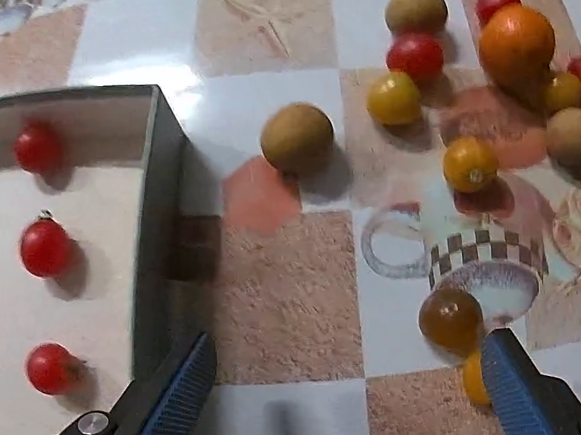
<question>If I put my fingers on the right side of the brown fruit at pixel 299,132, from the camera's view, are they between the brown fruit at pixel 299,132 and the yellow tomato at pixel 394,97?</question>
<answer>Yes</answer>
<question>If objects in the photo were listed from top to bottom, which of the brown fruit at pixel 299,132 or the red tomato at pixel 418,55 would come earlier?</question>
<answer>The red tomato</answer>
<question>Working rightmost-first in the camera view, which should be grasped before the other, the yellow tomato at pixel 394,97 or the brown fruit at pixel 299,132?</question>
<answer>The yellow tomato</answer>
